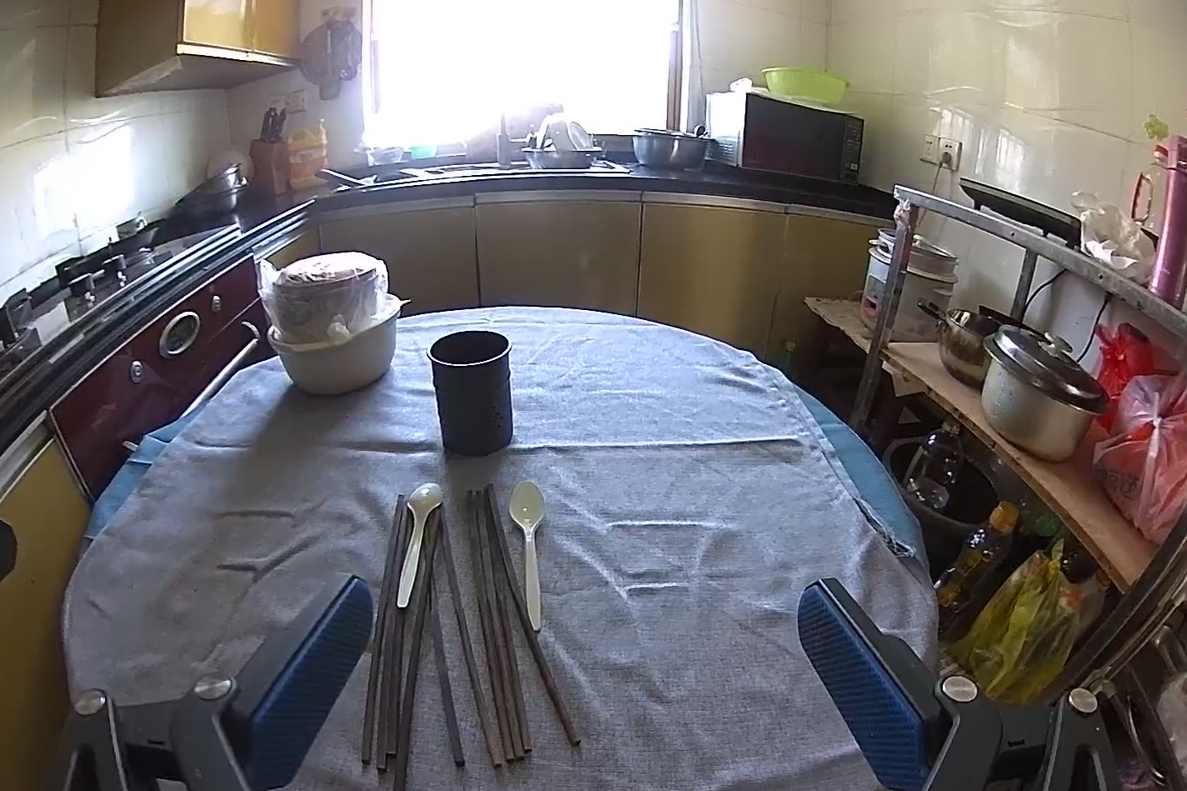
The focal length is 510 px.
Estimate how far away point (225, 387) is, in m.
0.60
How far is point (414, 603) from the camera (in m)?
0.35
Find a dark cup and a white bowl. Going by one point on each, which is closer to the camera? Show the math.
Dark cup: at (473, 392), depth ≈ 46.3 cm
White bowl: at (348, 365), depth ≈ 57.1 cm
Comparison: 46.3 < 57.1
Answer: dark cup
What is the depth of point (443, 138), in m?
1.60
